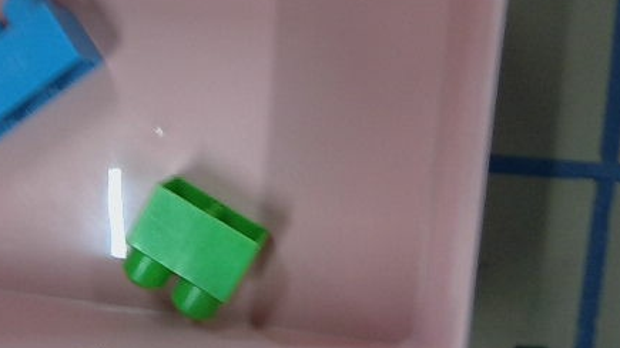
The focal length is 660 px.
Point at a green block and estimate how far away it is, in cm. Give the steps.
Pixel: (188, 234)
Edges: (138, 219), (240, 280)
Size in the image = √((240 − 138)² + (280 − 219)²) = 119 px
Real size ≈ 6.3 cm
Depth = focal length × real size ÷ size in the image = 660 × 6.3 ÷ 119 = 34.9 cm
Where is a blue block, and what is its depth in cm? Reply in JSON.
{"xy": [17, 63], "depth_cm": 35.5}
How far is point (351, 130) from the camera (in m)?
0.372
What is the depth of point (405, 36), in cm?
36.4
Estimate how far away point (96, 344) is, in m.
0.336
